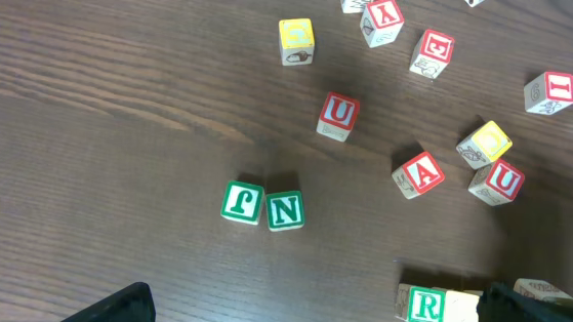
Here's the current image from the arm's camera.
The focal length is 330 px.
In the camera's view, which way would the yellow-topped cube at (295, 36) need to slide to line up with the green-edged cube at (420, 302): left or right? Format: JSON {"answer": "right"}
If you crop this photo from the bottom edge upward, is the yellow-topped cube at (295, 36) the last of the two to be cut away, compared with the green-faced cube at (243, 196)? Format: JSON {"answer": "yes"}
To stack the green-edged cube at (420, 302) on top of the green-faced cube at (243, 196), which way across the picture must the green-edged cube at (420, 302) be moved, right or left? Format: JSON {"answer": "left"}
